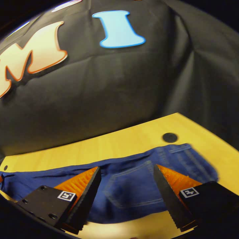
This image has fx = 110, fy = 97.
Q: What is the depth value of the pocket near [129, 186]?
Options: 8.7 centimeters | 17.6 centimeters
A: 17.6 centimeters
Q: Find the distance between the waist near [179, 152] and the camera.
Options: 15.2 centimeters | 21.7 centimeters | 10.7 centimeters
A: 21.7 centimeters
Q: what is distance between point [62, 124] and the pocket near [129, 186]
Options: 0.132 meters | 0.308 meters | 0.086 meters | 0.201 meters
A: 0.308 meters
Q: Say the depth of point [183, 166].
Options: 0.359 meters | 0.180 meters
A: 0.180 meters
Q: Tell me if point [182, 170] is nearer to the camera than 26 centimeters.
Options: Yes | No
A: Yes
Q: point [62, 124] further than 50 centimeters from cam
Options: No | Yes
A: No
